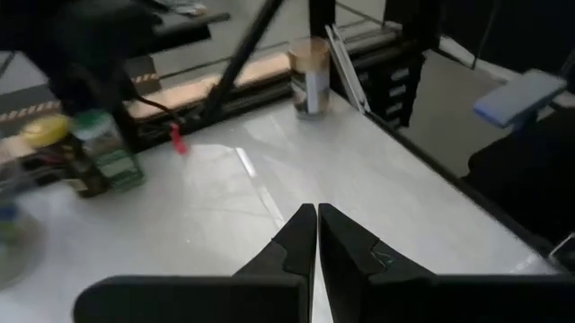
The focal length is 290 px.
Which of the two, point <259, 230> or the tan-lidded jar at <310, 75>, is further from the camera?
The tan-lidded jar at <310, 75> is further.

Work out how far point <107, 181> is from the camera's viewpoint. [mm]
Approximately 397 mm.

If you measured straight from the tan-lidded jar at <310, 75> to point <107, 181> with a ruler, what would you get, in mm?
Best guess: 320 mm.

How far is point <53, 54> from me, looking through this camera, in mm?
The depth is 278 mm.

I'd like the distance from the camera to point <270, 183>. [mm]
Around 383 mm.

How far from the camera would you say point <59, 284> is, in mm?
I'd say 306 mm.

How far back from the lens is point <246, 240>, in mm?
It's 325 mm away.

